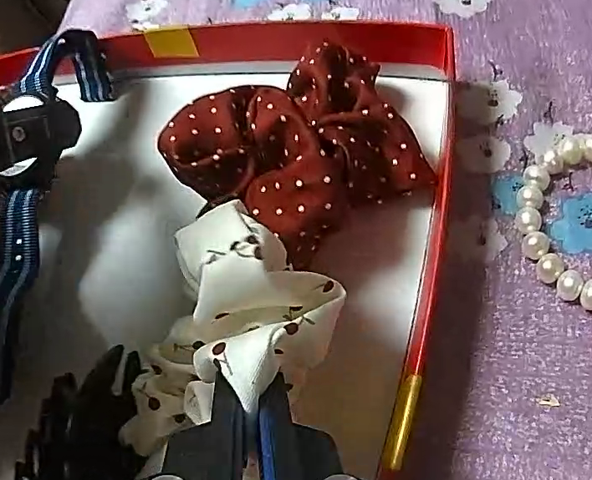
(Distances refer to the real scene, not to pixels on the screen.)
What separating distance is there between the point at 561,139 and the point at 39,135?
18.9 centimetres

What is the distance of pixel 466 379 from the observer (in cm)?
14.9

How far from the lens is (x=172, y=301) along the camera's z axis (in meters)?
0.18

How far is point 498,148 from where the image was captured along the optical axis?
18.0 cm

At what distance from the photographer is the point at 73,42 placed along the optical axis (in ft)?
0.70

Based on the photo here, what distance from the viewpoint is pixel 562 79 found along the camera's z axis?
0.18 meters

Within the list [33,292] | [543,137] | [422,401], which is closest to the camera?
[422,401]

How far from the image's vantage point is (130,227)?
20.2cm

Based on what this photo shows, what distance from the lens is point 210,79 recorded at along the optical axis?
22.9 centimetres

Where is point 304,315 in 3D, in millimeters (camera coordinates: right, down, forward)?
(2, 18, 124)

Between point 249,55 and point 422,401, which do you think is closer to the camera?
point 422,401

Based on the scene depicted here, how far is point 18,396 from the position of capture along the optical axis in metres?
0.18

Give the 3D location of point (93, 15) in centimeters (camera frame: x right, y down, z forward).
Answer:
(-13.2, -15.3, 30.2)

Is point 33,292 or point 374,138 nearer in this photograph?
point 374,138

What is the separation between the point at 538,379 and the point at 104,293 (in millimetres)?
160

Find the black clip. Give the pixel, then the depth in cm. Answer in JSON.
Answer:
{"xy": [74, 429], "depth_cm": 13.0}

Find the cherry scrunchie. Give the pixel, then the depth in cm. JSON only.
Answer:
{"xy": [242, 312], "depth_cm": 12.9}

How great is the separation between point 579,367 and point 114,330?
0.538 feet

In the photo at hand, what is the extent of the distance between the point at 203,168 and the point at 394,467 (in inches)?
4.28
